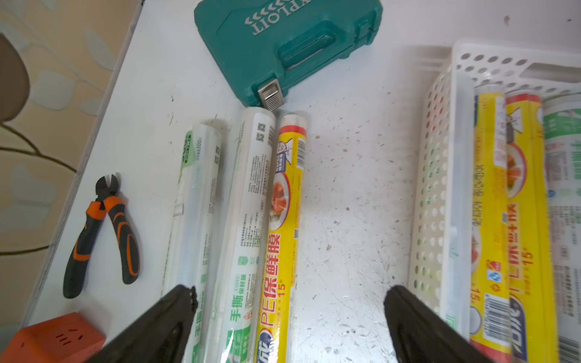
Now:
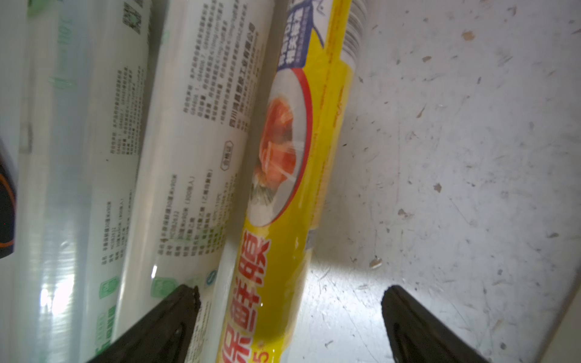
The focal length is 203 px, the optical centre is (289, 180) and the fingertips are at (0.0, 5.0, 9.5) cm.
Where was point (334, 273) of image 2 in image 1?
[311, 257]
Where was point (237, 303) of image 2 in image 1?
[269, 265]
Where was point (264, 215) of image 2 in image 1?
[276, 225]
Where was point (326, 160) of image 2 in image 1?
[298, 201]
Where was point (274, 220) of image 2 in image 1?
[280, 226]
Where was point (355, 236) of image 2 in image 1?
[317, 237]
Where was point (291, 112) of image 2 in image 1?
[282, 186]
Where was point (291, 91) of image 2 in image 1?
[281, 179]
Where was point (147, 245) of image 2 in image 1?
[236, 243]
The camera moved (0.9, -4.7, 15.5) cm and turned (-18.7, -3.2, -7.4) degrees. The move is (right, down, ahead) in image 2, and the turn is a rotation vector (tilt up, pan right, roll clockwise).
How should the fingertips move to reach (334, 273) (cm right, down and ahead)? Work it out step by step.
In image 1: (311, 257)
Lens distortion: small
Corrected for the turn = (311, 257) rotated by (18.7, 3.2, 7.4) degrees = (315, 190)
Parallax in y = 190 - 273 = -83 px
Pixels from centre = 190 - 180 = 10 px
Depth = (focal length * move down - pixels from centre * move ahead) / parallax = (203 * (-4.7) - 10 * 15.5) / (-83) = (-954.1 - 155) / (-83) = -1109.1 / (-83) = 13.4 cm
Right of the camera ~ 3.0 cm
Down from the camera ~ 5.8 cm
From the fingertips = (right, down, depth) - fingertips = (3.0, 5.8, 13.4) - (0.0, 5.0, 9.5) = (3.0, 0.8, 3.9) cm
Would closing now pinch that exact spot? no
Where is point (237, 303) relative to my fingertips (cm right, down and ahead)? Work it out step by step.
In image 1: (269, 265)
Lens distortion: small
Corrected for the turn = (269, 265) rotated by (18.7, 3.2, 7.4) degrees = (276, 192)
Parallax in y = 192 - 303 = -111 px
Pixels from centre = 192 - 180 = 12 px
Depth = (focal length * move down - pixels from centre * move ahead) / parallax = (203 * (-4.7) - 12 * 15.5) / (-111) = (-954.1 - 186) / (-111) = -1140.1 / (-111) = 10.3 cm
Right of the camera ~ -2.7 cm
Down from the camera ~ 5.9 cm
From the fingertips = (right, down, depth) - fingertips = (-2.7, 5.9, 10.3) - (0.0, 5.0, 9.5) = (-2.7, 0.9, 0.8) cm
Would closing now pinch that exact spot? maybe
